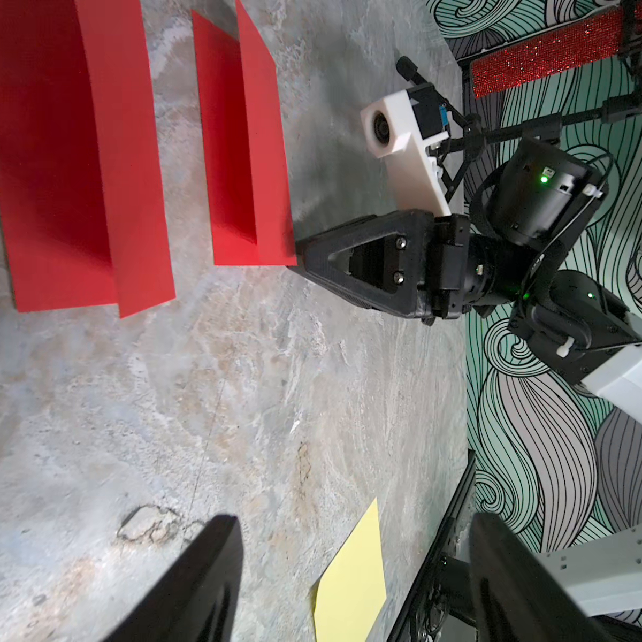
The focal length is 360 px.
The TCP, moving up or down in the tool frame to center on the red paper at 60,59, needs to go 0.111 m up.
To center on the red paper at 60,59, the arm must translate left.
The approach depth from the fingertips to the red paper at 60,59 is about 0.101 m.
